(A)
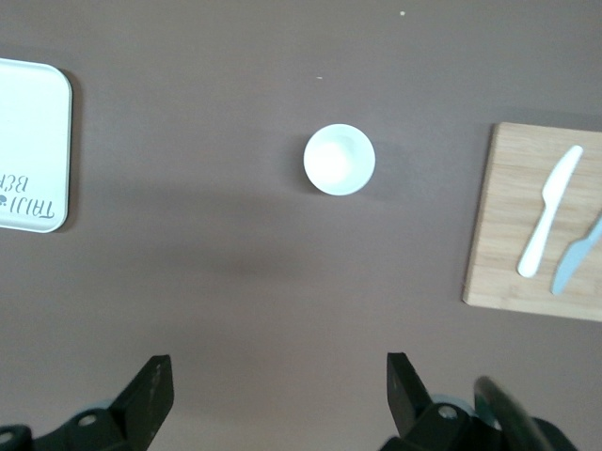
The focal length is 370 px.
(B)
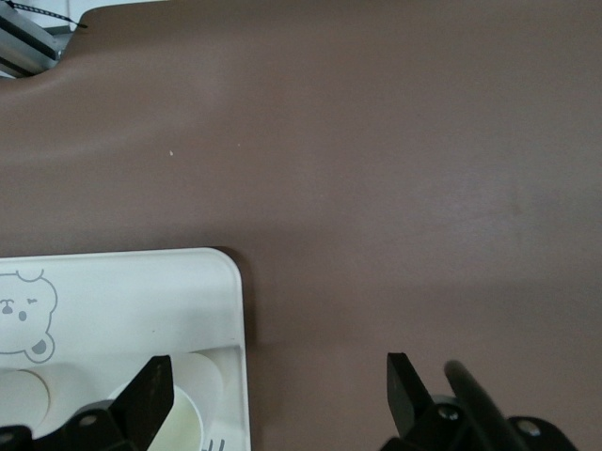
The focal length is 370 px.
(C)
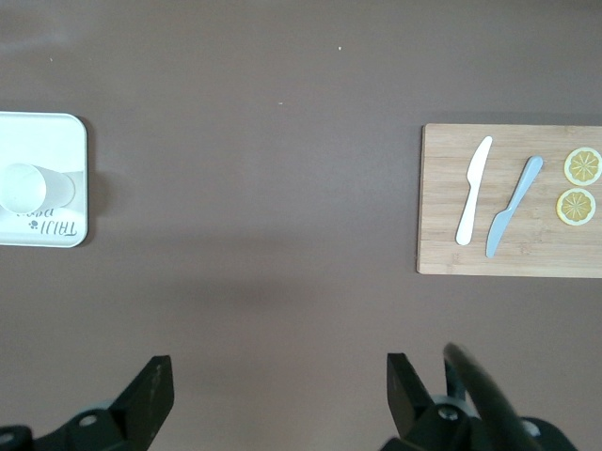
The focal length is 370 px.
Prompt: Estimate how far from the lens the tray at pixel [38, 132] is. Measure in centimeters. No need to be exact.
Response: 60 cm

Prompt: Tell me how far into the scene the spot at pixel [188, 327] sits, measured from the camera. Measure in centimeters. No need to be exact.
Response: 62 cm

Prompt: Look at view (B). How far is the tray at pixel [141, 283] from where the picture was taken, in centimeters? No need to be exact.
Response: 34 cm

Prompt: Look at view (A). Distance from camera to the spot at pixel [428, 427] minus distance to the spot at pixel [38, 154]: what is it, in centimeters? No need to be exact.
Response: -39 cm

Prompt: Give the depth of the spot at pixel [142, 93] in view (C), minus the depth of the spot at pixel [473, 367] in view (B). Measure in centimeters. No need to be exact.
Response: 28 cm

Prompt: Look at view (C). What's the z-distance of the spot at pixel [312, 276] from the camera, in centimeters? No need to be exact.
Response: 61 cm

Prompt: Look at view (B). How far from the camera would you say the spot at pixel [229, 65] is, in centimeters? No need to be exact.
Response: 33 cm

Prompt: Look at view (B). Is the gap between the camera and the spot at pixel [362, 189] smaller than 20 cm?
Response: Nope

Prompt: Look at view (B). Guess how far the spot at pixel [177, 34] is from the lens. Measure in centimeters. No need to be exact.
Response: 34 cm

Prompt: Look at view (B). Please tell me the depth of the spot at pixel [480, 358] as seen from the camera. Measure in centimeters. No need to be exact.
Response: 31 cm

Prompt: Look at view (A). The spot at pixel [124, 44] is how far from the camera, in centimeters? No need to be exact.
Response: 46 cm

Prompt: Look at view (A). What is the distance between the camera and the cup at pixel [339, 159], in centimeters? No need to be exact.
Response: 45 cm

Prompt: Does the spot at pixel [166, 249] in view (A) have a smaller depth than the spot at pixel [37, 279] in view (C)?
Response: Yep

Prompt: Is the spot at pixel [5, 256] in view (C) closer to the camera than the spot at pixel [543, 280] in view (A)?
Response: Nope

